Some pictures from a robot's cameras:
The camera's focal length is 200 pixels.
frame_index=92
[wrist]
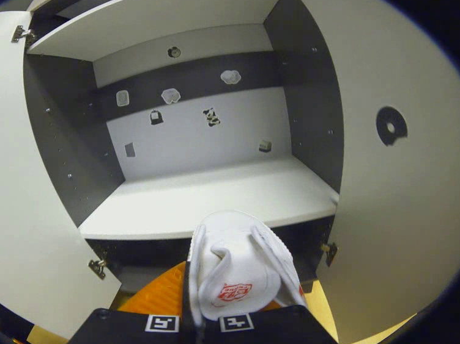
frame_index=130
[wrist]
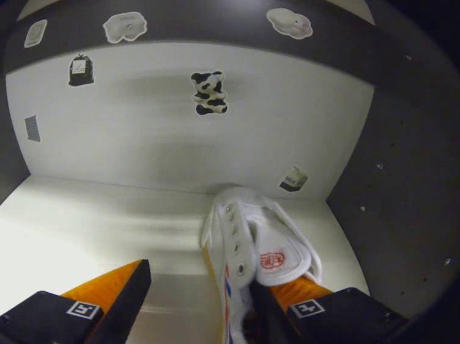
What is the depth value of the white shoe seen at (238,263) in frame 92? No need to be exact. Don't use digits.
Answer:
twelve centimetres
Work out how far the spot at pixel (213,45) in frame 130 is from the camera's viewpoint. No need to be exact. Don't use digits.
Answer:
fifteen centimetres
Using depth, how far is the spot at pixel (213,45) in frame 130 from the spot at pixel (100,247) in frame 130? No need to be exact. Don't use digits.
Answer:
twenty-five centimetres
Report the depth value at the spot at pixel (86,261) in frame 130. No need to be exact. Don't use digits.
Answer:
thirteen centimetres
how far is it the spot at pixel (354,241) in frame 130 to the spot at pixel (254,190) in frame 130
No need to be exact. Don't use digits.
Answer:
sixteen centimetres
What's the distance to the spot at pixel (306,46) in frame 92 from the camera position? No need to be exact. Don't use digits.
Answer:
twenty-five centimetres
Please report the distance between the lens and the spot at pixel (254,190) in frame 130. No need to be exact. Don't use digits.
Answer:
twenty-five centimetres
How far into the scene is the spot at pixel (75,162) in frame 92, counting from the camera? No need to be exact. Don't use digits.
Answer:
thirty-one centimetres
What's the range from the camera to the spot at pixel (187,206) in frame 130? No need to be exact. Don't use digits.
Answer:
twenty-two centimetres
